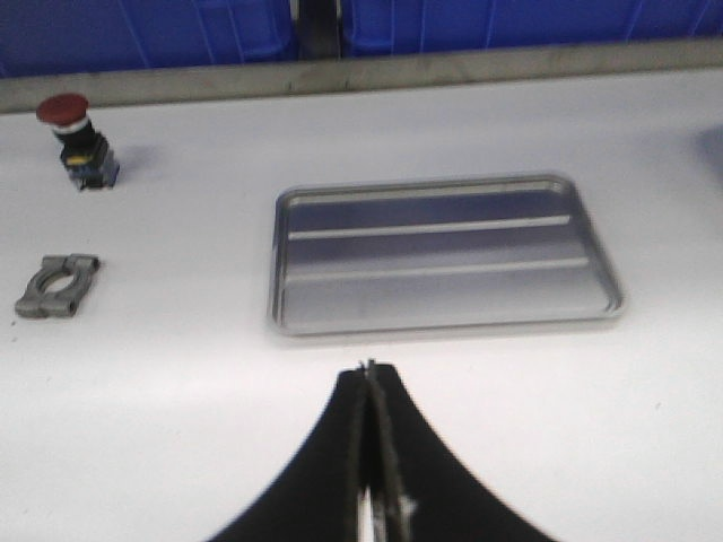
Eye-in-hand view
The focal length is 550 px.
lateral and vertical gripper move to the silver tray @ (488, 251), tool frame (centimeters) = right: 9.0 and down: 6.7
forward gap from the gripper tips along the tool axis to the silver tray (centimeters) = 28.6
